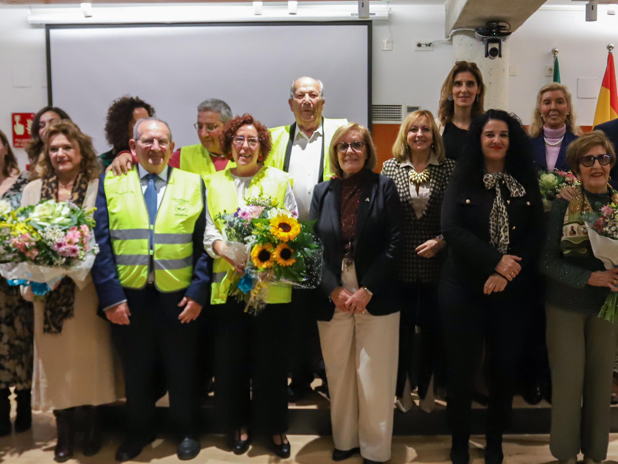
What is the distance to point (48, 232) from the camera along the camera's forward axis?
283 centimetres

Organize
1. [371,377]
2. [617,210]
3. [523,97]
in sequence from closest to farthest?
1. [617,210]
2. [371,377]
3. [523,97]

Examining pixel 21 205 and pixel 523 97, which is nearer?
pixel 21 205

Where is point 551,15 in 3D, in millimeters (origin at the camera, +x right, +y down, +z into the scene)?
(2893, -2577, 6843)

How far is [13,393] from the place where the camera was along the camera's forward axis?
168 inches

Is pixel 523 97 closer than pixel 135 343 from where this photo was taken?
No

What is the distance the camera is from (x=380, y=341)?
114 inches

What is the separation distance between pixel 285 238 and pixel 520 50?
5.44 meters

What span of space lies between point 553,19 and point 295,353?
18.0 ft

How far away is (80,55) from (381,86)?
352 cm

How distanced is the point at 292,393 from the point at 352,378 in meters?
0.75

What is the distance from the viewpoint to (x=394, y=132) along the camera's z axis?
6.98 metres

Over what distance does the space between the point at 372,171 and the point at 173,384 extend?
1.54 meters

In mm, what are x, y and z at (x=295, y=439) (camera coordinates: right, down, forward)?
(-69, 1187, 3388)

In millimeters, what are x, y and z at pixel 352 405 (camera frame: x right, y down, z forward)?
(231, 900, 3048)

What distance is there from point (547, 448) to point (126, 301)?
2.39m

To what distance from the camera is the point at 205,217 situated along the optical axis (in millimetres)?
3153

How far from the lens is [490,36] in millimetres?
6171

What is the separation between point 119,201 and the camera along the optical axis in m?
3.08

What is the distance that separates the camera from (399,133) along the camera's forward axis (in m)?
3.07

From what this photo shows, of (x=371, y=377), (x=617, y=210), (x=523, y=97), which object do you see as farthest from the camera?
(x=523, y=97)

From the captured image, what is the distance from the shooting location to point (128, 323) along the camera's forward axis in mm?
3090
